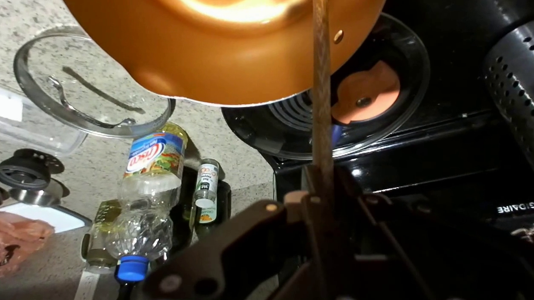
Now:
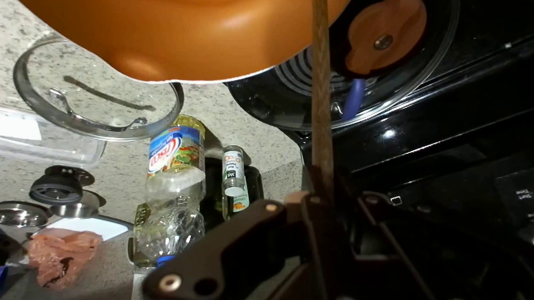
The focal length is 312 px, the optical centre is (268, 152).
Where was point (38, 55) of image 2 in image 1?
[44, 43]
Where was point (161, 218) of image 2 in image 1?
[131, 218]
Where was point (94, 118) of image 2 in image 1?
[82, 111]
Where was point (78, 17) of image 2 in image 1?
[112, 30]
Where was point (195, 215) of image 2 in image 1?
[164, 220]
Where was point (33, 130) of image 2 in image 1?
[16, 111]
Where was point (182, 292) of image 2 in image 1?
on the gripper
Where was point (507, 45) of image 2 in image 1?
[464, 115]
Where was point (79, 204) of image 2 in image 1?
[41, 191]
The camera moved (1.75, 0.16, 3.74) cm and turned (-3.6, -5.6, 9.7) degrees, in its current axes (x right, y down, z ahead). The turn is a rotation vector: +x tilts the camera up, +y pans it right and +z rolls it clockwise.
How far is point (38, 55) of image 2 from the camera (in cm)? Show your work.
Match in image 1: (44, 43)
Lens distortion: small
Without the rotation = (44, 43) rotated by (3.6, 5.6, -9.7) degrees = (68, 64)
Disparity in x = 68 − 38 = 30 px
Pixels from centre = 68 − 268 = -200 px
Depth = (focal length × move right − pixels from centre × move ahead) ÷ disparity = (312 × 1.75 − (-200) × 3.74) ÷ 30 = (546 − (-748)) ÷ 30 = 1294 ÷ 30 = 43.1 cm
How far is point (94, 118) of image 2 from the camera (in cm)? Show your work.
Match in image 1: (82, 111)
Lens distortion: small
Without the rotation = (82, 111) rotated by (3.6, 5.6, -9.7) degrees = (114, 122)
Disparity in x = 114 − 94 = 20 px
Pixels from centre = 114 − 268 = -154 px
Depth = (focal length × move right − pixels from centre × move ahead) ÷ disparity = (312 × 1.75 − (-154) × 3.74) ÷ 20 = (546 − (-575.96)) ÷ 20 = 1121.96 ÷ 20 = 56.1 cm
